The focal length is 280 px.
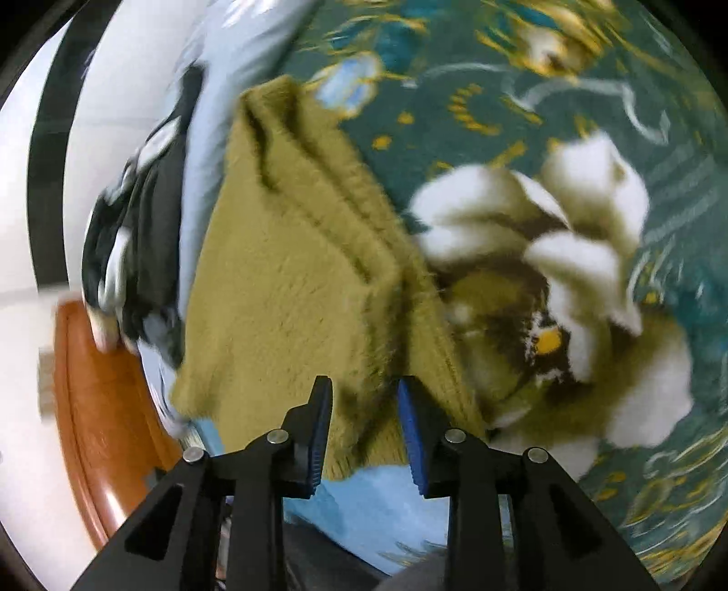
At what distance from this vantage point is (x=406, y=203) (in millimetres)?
128

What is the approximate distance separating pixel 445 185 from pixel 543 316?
7.0 centimetres

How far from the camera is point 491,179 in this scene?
98mm

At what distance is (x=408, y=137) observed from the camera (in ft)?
0.396

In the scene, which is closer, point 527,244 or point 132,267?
point 527,244

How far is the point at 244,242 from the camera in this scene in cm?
18.4

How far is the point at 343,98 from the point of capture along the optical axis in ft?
0.478

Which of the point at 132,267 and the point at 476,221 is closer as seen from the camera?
the point at 476,221

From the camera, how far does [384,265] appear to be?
121mm

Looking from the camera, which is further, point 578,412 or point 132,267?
point 132,267

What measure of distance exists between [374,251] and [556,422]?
0.111 metres

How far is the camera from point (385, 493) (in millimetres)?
164

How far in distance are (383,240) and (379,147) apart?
0.057 meters

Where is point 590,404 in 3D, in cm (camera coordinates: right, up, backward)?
(9.0, -3.7, -7.8)

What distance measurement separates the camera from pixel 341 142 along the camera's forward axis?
13.8cm

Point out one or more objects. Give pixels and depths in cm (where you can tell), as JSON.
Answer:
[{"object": "dark green floral bedspread", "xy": [568, 150], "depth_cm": 7.2}, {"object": "wooden headboard", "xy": [100, 408]}]

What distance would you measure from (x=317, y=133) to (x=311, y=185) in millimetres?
36

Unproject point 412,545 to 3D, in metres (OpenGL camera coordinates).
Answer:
(0.037, -0.176, -0.151)
